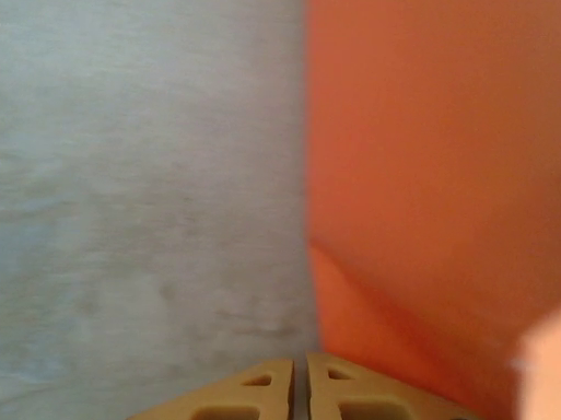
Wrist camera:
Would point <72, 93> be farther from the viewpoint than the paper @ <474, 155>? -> No.
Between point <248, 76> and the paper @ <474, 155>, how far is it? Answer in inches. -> The distance is about 2.4 in.
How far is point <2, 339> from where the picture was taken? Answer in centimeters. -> The depth is 8.3 cm.
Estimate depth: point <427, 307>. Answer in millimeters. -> It's 105 mm away.
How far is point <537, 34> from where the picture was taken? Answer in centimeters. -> I'd estimate 10.9 cm.
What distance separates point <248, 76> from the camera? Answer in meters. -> 0.092 m from the camera.
